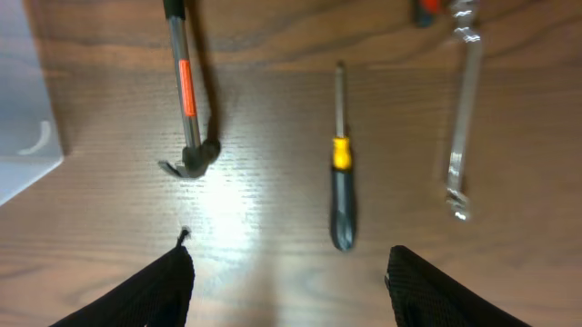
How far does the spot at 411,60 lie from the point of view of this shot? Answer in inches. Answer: 8
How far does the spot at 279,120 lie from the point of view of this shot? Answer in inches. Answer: 9
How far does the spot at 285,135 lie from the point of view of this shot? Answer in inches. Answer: 9
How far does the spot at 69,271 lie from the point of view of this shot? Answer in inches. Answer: 11
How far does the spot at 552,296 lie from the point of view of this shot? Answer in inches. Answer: 11
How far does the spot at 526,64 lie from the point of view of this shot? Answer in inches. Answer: 8
